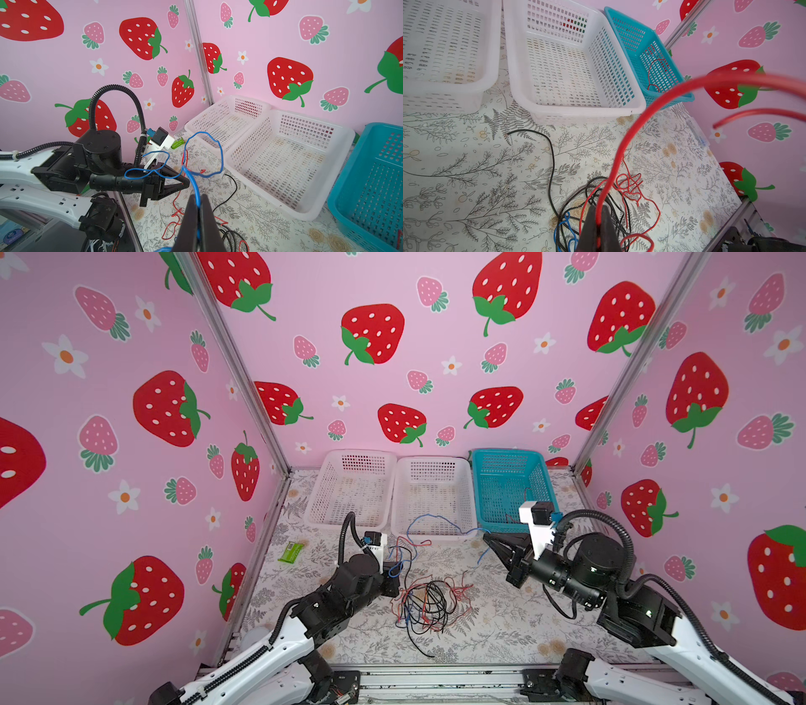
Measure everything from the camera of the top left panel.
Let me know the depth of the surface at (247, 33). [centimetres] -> 62.0 cm
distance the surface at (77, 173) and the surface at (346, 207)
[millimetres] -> 629 mm
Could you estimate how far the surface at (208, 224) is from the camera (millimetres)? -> 68 mm
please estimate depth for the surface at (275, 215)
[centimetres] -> 40.3 cm
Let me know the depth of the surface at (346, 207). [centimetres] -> 36.3 cm
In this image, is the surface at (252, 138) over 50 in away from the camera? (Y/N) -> N
